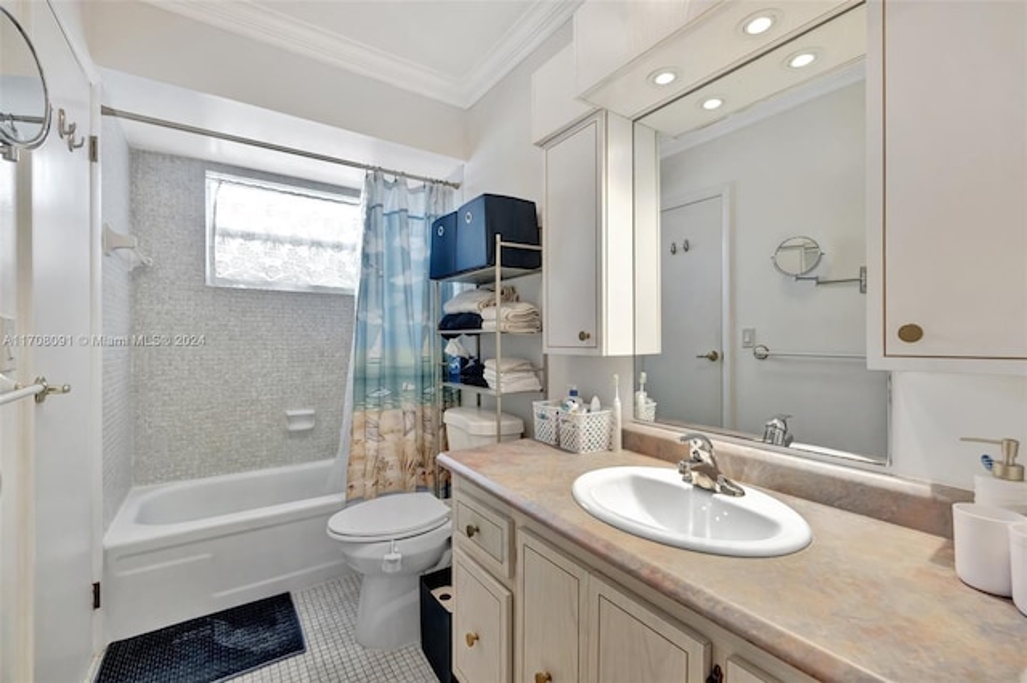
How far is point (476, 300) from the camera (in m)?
2.020
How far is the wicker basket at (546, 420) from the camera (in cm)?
157.0
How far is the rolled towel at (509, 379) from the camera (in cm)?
182.5
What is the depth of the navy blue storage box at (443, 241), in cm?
212.1
